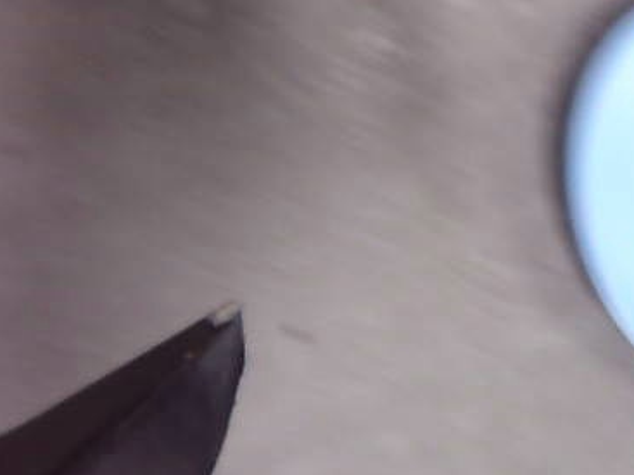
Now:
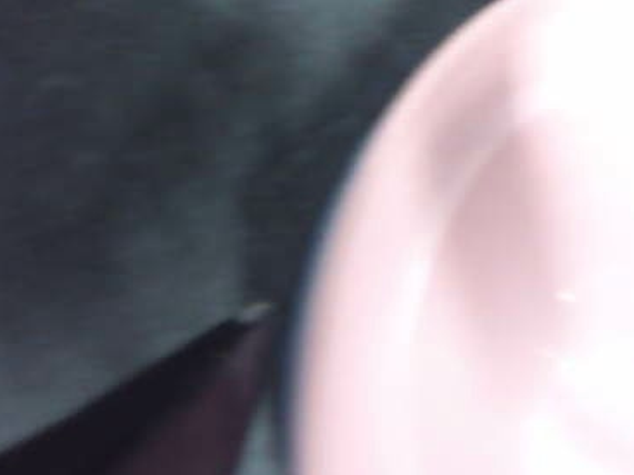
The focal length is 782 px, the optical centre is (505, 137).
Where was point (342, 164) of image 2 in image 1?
[585, 90]
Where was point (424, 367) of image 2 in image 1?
[629, 187]
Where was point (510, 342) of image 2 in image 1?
out of view
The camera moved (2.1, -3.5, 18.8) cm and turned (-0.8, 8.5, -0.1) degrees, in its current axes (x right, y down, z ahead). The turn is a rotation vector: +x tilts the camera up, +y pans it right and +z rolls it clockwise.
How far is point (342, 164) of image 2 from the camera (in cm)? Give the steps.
Match in image 1: (585, 90)
Lens distortion: small
Corrected for the turn = (585, 90) rotated by (0.8, -8.5, 0.1) degrees = (469, 79)
Shift in x = 469 − 342 = 127 px
Pixels from centre = 469 − 505 = -36 px
Depth = (focal length × move right − pixels from centre × move ahead) / shift = (782 × 2.1 − (-36) × 18.8) / 127 = (1642.2 − (-676.8)) / 127 = 2319 / 127 = 18.3 cm
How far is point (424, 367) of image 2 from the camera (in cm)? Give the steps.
Match in image 1: (629, 187)
Lens distortion: small
Corrected for the turn = (629, 187) rotated by (0.8, -8.5, 0.1) degrees = (512, 176)
Shift in y = 176 − 367 = -191 px
Pixels from centre = 176 − 137 = 39 px
Depth = (focal length × move down − pixels from centre × move ahead) / shift = (782 × (-3.5) − 39 × 18.8) / (-191) = (-2737 − 733.2) / (-191) = -3470.2 / (-191) = 18.2 cm
